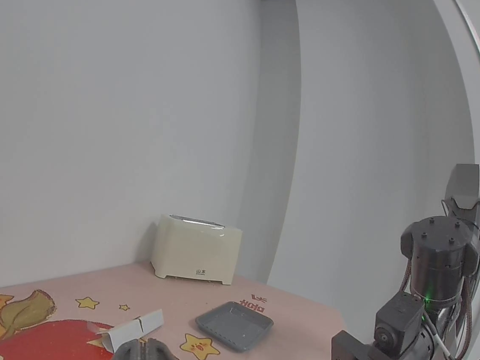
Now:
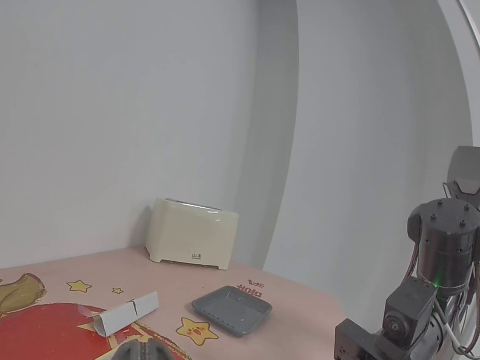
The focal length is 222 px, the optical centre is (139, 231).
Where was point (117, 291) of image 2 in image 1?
[124, 308]
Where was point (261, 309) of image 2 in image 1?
[263, 324]
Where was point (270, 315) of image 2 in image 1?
[271, 331]
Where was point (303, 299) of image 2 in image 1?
[305, 314]
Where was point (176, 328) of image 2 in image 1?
[180, 344]
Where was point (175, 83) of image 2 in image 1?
[179, 102]
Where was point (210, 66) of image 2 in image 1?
[213, 83]
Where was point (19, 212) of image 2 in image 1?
[30, 232]
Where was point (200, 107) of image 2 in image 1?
[204, 124]
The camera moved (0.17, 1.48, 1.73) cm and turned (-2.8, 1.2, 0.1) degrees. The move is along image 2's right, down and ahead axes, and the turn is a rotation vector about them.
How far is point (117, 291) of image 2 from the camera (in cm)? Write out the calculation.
Same point in image 1: (124, 308)
Lens distortion: small
Without the rotation = (124, 308) rotated by (2.8, -1.2, -0.1) degrees = (120, 296)
Parallax in y = 296 - 291 = 5 px, too small to triangulate
Depth by eye ~ 35.0 cm
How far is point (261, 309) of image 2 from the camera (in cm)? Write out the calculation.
Same point in image 1: (263, 324)
Lens distortion: too large to triangulate
Depth by eye ~ 34.8 cm
